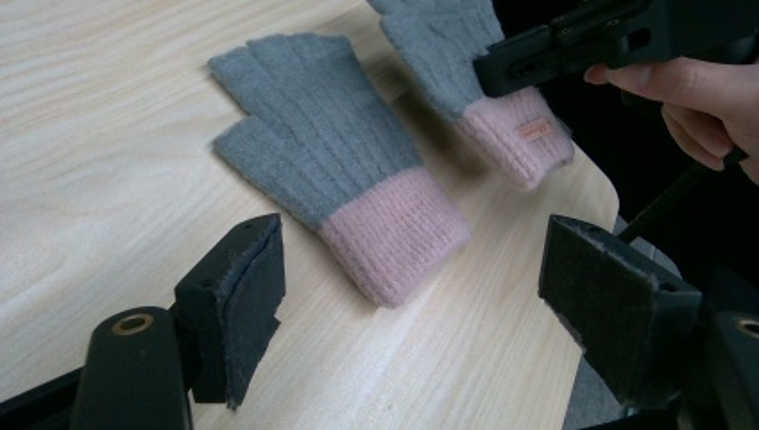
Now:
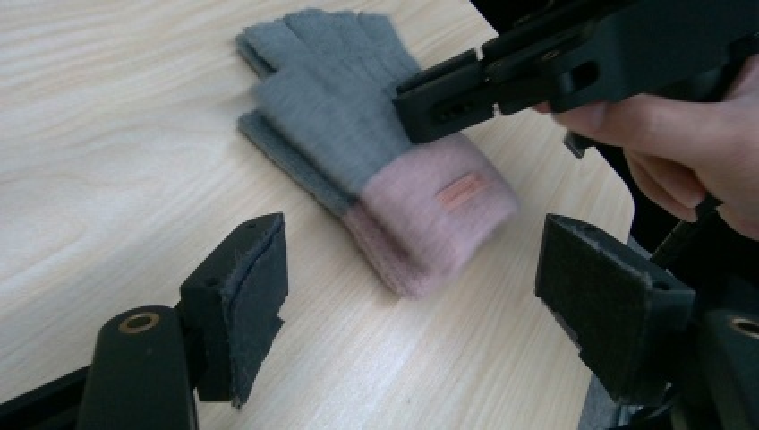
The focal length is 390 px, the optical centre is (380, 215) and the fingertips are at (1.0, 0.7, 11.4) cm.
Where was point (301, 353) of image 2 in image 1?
[280, 366]
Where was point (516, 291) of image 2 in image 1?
[498, 292]
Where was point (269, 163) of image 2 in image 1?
[244, 183]
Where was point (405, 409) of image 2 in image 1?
[386, 415]
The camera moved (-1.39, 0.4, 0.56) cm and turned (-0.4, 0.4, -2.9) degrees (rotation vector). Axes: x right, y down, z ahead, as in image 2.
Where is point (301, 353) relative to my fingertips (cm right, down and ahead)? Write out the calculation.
Match in image 1: (280, 366)
Lens distortion: small
Corrected for the turn = (280, 366) rotated by (0.4, -0.4, 2.9) degrees = (270, 358)
Disparity in x = 270 - 301 = -31 px
Pixels from centre = 270 - 380 = -110 px
Depth = (focal length * move right - pixels from centre * move ahead) / disparity = (390 * (-1.39) - (-110) * 0.56) / (-31) = (-542.1 - (-61.6)) / (-31) = -480.5 / (-31) = 15.5 cm
Right of the camera = (x - centre x) * depth / focal length = (301 - 380) * 15.5 / 390 = -3.1 cm
Down from the camera = (y - centre y) * depth / focal length = (353 - 215) * 15.5 / 390 = 5.5 cm
Offset = (right, down, depth) - fingertips = (-3.1, 5.5, 15.5) - (1.0, 0.7, 11.4) = (-4.1, 4.8, 4.1) cm
Between the fingers? no
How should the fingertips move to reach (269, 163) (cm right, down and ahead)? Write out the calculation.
Match in image 1: (244, 183)
Lens distortion: small
Corrected for the turn = (244, 183) rotated by (0.4, -0.4, 2.9) degrees = (243, 173)
Disparity in x = 243 - 269 = -26 px
Pixels from centre = 243 - 380 = -137 px
Depth = (focal length * move right - pixels from centre * move ahead) / disparity = (390 * (-1.39) - (-137) * 0.56) / (-26) = (-542.1 - (-76.72)) / (-26) = -465.38 / (-26) = 17.9 cm
Right of the camera = (x - centre x) * depth / focal length = (269 - 380) * 17.9 / 390 = -5.1 cm
Down from the camera = (y - centre y) * depth / focal length = (163 - 215) * 17.9 / 390 = -2.4 cm
Offset = (right, down, depth) - fingertips = (-5.1, -2.4, 17.9) - (1.0, 0.7, 11.4) = (-6.1, -3.1, 6.5) cm
Between the fingers? no
